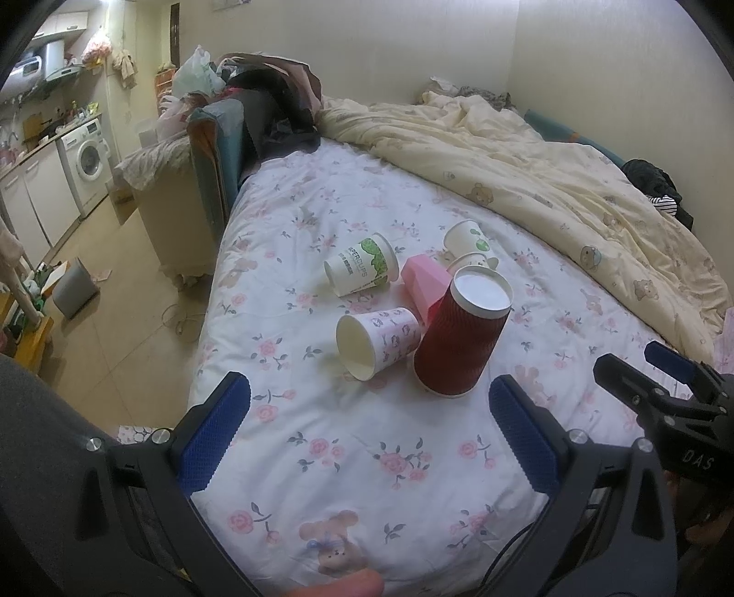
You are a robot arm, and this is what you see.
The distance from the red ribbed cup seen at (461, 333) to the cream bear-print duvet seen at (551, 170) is 0.837 meters.
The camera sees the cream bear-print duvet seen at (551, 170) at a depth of 0.723 meters.
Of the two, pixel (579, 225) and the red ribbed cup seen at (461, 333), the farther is pixel (579, 225).
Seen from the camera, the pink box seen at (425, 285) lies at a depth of 0.343 meters.
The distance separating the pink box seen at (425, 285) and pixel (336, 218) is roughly 0.248 meters.
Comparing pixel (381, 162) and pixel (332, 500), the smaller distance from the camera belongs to pixel (332, 500).
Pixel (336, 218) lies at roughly 0.510 meters from the camera.
